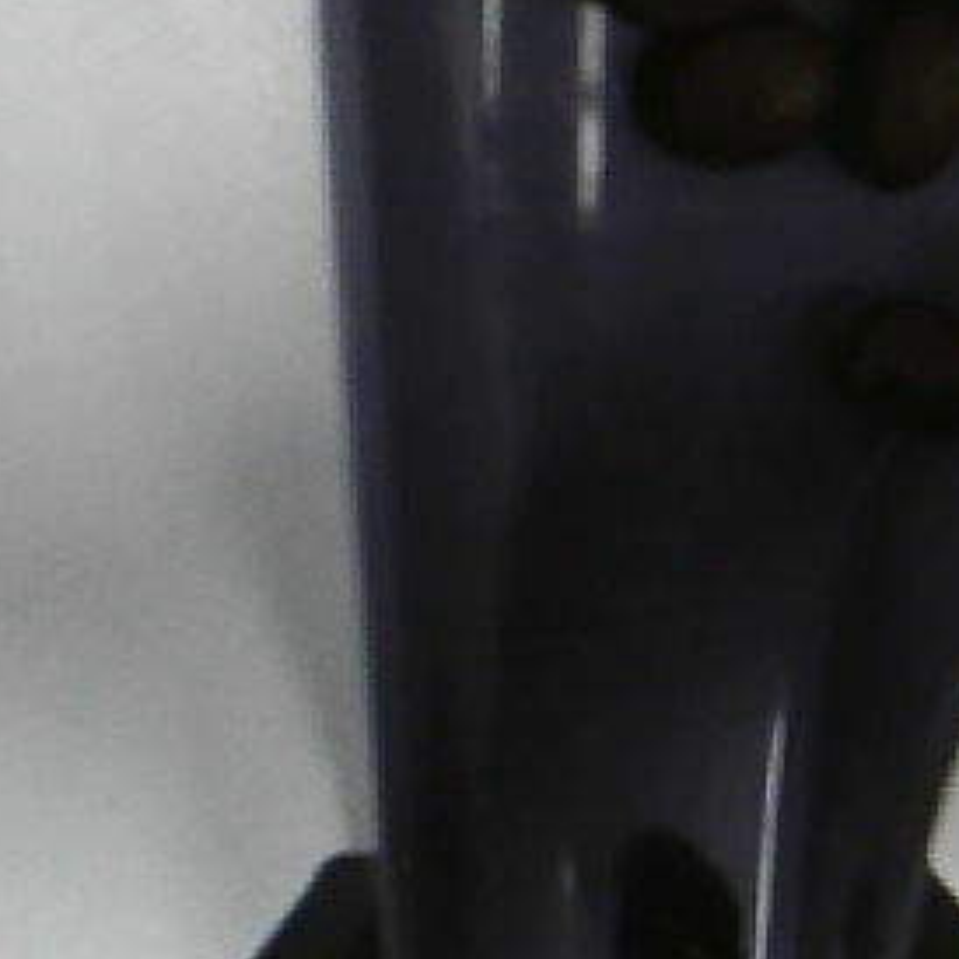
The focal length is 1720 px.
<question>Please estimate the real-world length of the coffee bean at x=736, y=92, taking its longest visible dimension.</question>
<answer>1.3 cm</answer>
